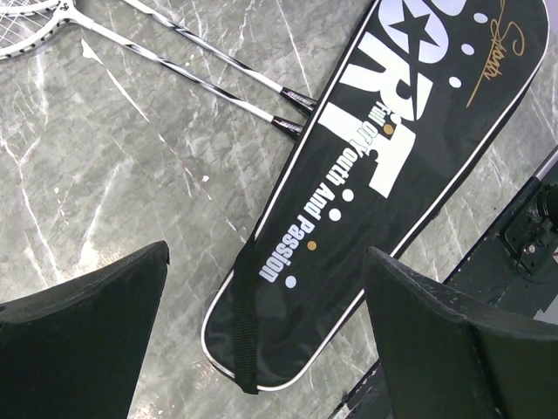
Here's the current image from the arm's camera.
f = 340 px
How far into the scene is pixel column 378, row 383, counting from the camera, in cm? Roughly 34.7 cm
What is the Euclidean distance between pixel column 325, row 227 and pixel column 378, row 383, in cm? Roughly 17.3 cm
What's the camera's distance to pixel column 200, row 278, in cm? Roughly 31.5 cm
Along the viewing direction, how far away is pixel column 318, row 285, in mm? Roughly 313 mm
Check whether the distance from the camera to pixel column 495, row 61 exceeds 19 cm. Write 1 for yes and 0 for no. 1
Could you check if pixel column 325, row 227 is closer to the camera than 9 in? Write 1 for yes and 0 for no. 0
